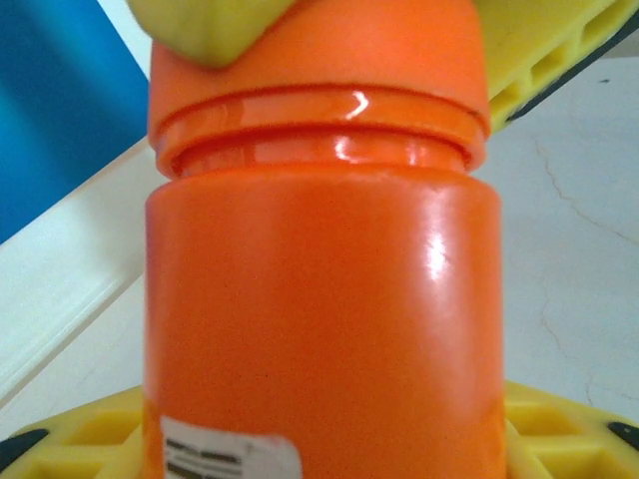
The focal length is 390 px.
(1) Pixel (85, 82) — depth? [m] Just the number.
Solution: 0.435
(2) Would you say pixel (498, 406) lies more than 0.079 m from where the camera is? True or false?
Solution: False
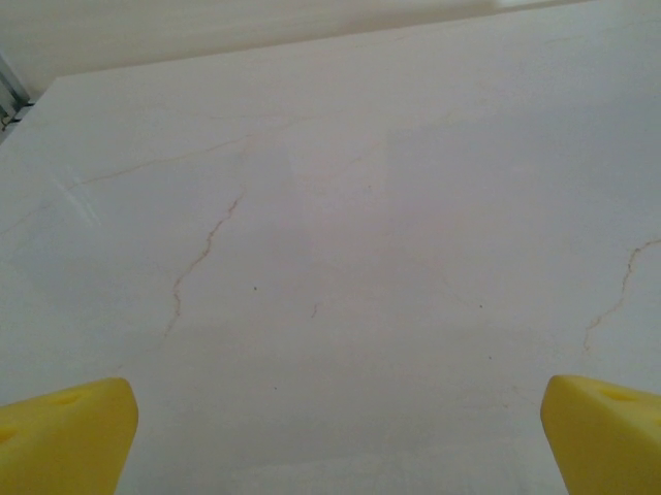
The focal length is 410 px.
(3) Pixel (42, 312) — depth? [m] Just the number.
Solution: 0.203
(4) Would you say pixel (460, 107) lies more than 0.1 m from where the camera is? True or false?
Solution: True
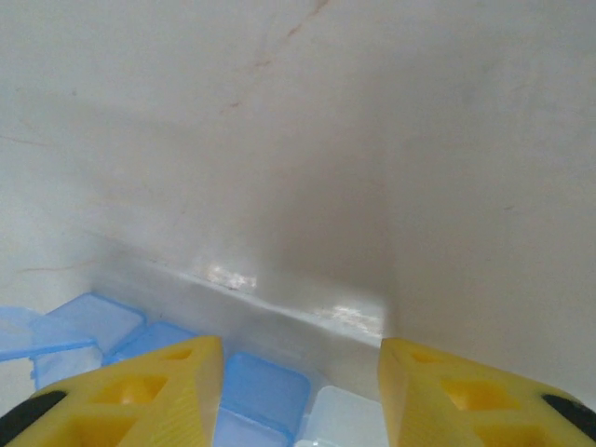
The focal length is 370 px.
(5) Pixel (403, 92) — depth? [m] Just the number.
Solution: 0.078
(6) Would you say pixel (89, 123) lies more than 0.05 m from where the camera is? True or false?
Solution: True
